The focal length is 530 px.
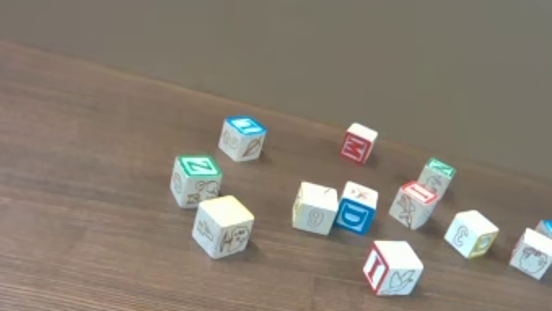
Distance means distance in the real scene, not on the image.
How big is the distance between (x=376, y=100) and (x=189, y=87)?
220 millimetres

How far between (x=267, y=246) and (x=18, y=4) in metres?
0.392

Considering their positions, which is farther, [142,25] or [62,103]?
[142,25]

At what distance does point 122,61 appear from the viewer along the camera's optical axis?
610 millimetres

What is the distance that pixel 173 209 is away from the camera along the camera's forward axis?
416 millimetres

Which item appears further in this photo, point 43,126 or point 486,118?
point 486,118

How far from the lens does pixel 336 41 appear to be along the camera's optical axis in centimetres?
59.5

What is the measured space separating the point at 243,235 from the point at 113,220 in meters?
0.094

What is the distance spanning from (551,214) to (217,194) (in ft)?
1.319

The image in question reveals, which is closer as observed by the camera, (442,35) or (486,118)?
(442,35)

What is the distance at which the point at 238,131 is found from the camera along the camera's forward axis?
494 mm

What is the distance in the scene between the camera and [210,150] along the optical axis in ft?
1.678

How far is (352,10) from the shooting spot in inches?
22.76

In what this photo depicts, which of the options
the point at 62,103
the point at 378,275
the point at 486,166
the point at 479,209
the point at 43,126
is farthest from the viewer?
the point at 486,166

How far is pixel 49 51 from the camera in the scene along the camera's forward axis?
1.984 ft

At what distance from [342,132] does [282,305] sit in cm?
31.3

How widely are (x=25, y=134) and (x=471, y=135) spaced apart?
1.620 feet

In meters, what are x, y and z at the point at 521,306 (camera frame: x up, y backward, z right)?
(-0.126, -0.422, 0.205)

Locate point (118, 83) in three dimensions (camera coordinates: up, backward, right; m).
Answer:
(0.076, -0.581, -0.167)

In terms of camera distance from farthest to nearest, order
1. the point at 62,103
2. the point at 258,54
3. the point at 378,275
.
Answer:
the point at 258,54
the point at 62,103
the point at 378,275

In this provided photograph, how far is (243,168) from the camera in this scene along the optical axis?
496mm

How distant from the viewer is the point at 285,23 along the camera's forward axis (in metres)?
0.586

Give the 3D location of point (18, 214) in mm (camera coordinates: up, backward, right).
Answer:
(-40, -366, -173)
